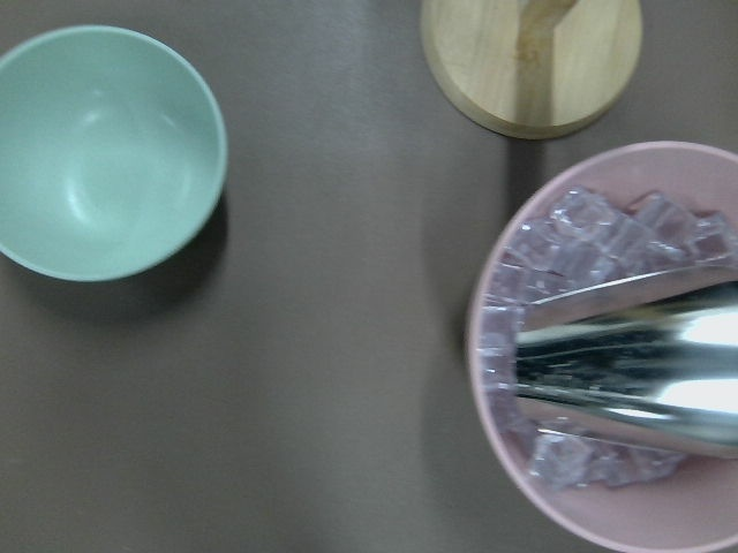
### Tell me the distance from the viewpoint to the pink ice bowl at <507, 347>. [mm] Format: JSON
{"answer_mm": 265}

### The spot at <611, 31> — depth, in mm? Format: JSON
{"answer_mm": 353}

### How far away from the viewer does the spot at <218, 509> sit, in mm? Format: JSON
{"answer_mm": 326}

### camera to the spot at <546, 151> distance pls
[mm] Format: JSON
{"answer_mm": 357}

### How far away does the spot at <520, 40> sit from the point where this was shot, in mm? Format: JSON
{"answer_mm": 346}

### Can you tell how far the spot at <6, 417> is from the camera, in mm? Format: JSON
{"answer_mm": 318}

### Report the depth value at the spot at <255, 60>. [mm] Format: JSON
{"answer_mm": 344}

